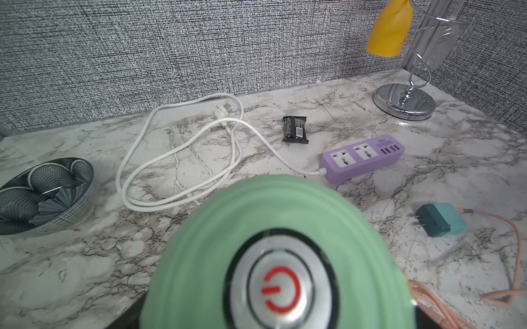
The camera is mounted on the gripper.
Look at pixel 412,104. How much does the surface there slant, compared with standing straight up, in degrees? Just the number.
87
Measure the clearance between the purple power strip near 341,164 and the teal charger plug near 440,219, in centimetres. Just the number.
8
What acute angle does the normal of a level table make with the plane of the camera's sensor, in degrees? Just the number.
48
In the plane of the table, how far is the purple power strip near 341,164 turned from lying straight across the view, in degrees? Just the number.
19
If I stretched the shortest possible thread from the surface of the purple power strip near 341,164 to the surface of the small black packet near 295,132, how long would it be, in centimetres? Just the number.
6
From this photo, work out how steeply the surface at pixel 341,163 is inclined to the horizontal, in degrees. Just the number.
2
